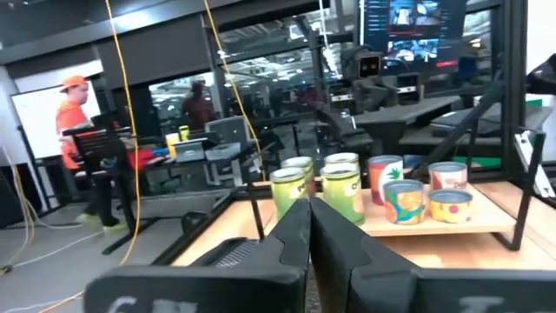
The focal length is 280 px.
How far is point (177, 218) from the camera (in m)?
3.537
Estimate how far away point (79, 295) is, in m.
2.194
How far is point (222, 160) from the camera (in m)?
2.269
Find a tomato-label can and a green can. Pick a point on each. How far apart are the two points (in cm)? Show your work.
Tomato-label can: at (385, 164), depth ≈ 52.3 cm
Green can: at (287, 177), depth ≈ 48.3 cm
Gap in the image plane ≈ 18.5 cm
Depth gap = 52.3 - 48.3 = 4.0 cm
Distance = √(gap in the image plane² + depth gap²) = √(18.5² + 4.0²) = 18.9 cm
